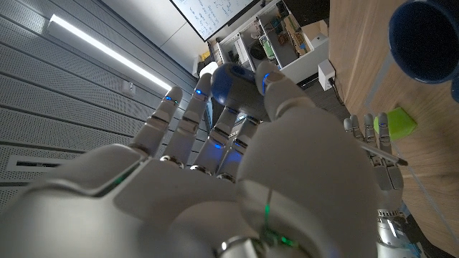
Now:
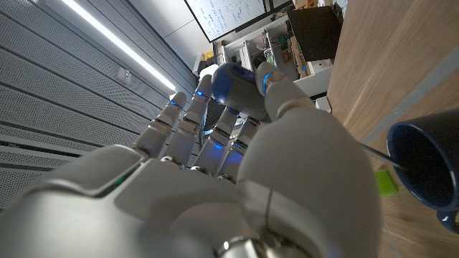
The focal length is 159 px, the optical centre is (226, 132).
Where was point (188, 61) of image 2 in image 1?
[187, 65]
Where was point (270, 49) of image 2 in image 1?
[264, 35]
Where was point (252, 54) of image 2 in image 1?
[247, 45]
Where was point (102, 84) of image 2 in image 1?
[110, 99]
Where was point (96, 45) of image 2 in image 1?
[99, 64]
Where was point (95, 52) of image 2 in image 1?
[99, 70]
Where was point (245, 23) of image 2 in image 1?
[236, 14]
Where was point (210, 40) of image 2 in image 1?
[204, 39]
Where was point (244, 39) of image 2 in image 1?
[237, 32]
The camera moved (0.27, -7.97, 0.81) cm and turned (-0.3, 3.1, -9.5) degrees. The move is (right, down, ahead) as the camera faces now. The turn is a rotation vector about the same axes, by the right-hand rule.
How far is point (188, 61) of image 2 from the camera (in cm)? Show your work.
Same point in image 1: (187, 65)
Lens distortion: small, but non-square pixels can throw off triangulation
Depth: about 274.5 cm
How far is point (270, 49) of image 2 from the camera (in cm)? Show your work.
Same point in image 1: (264, 35)
Lens distortion: small, but non-square pixels can throw off triangulation
Depth: about 207.2 cm
